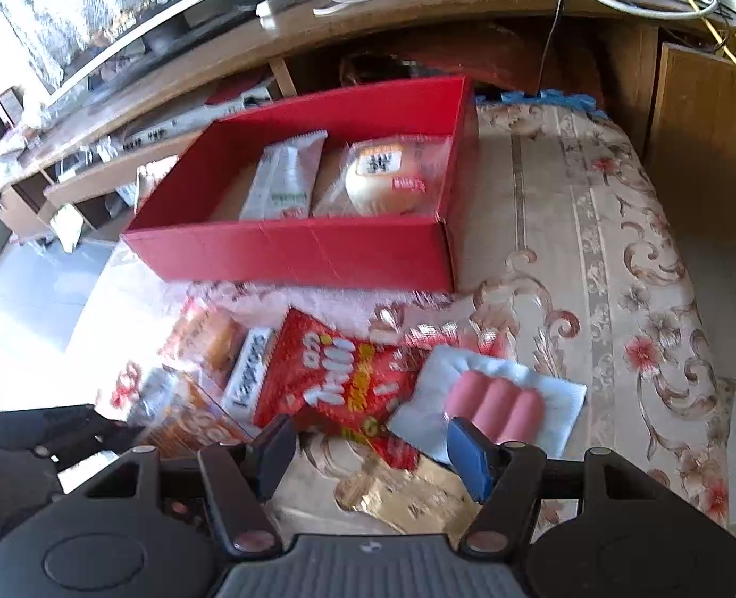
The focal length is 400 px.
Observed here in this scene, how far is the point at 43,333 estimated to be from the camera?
1.07 m

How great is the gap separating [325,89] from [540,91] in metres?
0.26

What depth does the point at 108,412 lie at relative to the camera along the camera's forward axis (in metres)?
0.28

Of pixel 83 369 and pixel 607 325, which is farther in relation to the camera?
pixel 83 369

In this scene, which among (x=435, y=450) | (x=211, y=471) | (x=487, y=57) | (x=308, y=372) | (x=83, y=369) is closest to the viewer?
(x=211, y=471)

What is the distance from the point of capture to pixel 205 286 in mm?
332

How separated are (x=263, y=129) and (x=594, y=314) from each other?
36.4cm

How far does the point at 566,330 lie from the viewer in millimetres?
218

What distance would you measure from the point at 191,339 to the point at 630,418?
0.955ft

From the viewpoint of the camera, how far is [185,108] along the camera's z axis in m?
0.49

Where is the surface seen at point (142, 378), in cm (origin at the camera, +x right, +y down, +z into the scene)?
(-19.2, 6.4, 29.3)

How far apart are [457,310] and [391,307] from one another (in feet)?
0.14

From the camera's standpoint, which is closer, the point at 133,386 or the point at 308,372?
the point at 308,372

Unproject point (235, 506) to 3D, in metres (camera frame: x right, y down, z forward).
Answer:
(-0.025, 0.038, 0.063)

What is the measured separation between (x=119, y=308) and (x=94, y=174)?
0.39 metres

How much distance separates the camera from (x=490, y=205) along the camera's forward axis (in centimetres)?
29.2

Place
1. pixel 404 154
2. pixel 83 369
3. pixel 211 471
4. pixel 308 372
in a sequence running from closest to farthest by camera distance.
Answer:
pixel 211 471, pixel 308 372, pixel 404 154, pixel 83 369

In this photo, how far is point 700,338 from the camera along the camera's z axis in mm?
183

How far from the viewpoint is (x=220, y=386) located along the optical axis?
9.63 inches

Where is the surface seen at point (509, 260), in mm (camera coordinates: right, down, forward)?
(96, -27, 259)

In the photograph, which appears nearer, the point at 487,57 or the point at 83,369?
the point at 83,369

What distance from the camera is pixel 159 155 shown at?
0.49 metres

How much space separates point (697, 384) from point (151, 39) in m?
1.01
